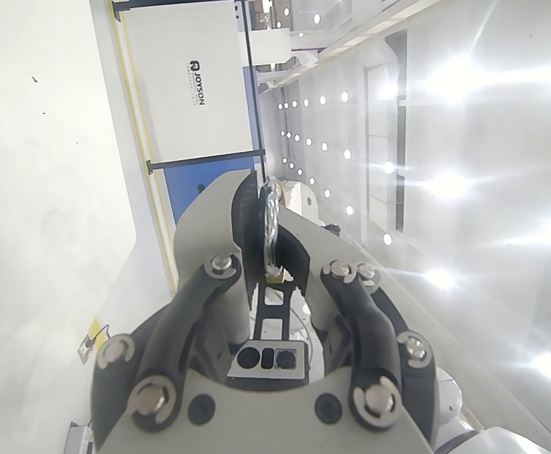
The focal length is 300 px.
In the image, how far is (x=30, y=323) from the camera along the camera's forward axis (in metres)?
0.283

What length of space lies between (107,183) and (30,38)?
0.797ft

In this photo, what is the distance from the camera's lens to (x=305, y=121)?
24.898 feet

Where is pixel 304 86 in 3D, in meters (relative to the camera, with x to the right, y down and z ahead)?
(0.734, -3.589, 7.348)

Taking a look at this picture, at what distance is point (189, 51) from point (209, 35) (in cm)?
24.9

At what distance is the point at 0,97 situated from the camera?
10.13 inches

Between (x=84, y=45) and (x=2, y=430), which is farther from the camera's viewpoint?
(x=84, y=45)

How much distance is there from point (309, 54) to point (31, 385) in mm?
7367

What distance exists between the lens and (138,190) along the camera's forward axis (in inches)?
110.72

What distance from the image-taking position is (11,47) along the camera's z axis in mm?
272

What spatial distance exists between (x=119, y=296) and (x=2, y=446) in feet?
6.670

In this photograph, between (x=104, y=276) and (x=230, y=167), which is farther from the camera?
(x=230, y=167)

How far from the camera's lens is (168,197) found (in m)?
3.271

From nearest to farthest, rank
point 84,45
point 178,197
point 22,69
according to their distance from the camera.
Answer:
point 22,69 < point 84,45 < point 178,197

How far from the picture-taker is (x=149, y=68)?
9.049 ft

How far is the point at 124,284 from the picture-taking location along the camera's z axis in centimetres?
216.8

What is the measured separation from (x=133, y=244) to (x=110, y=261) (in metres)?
0.132

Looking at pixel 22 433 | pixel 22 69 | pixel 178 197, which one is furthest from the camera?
pixel 178 197

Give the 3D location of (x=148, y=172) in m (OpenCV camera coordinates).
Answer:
(-1.371, -0.580, 3.138)

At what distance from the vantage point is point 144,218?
289.5 centimetres

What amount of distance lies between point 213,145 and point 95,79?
105.63 inches

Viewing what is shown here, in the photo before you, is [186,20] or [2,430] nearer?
[2,430]

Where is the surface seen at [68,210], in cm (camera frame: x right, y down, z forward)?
(-26.5, -2.1, 37.1)
